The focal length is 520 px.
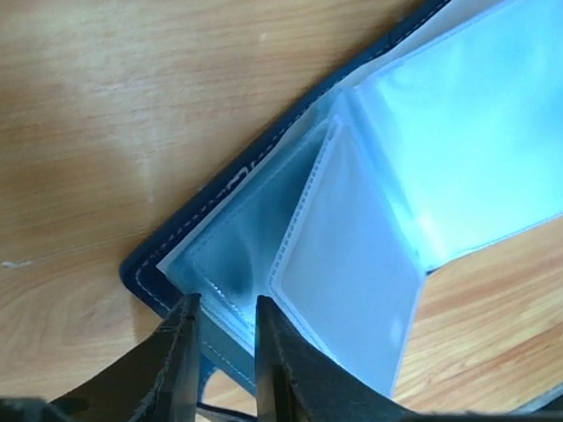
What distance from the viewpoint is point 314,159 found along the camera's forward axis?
14.8cm

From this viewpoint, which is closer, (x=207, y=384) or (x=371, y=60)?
(x=371, y=60)

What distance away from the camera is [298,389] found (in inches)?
3.18

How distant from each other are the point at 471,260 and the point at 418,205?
7.2 cm

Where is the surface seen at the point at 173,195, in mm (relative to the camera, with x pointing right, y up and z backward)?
(-29, 4, -139)

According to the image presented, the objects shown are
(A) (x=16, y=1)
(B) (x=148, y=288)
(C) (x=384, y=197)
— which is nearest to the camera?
(A) (x=16, y=1)

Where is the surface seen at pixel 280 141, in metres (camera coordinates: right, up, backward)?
(-0.001, 0.019, -0.147)

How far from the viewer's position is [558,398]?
38.9 cm

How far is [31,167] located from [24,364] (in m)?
0.057

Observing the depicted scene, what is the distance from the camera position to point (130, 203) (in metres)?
0.133

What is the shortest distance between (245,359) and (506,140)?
0.110m

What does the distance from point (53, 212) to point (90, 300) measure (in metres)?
0.030

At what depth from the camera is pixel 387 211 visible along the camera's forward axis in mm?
175

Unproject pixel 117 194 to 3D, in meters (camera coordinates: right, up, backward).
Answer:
(-0.042, 0.004, -0.130)

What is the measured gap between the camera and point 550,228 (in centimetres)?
26.6

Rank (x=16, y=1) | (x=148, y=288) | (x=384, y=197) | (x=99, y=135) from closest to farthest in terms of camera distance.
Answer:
(x=16, y=1), (x=99, y=135), (x=148, y=288), (x=384, y=197)

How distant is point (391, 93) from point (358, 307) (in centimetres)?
6.4

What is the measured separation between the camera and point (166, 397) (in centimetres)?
7.4

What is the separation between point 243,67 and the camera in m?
0.135

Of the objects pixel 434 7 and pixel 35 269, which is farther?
pixel 434 7

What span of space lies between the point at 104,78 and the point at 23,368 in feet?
0.270

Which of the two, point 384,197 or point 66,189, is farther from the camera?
point 384,197

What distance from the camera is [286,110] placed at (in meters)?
0.149
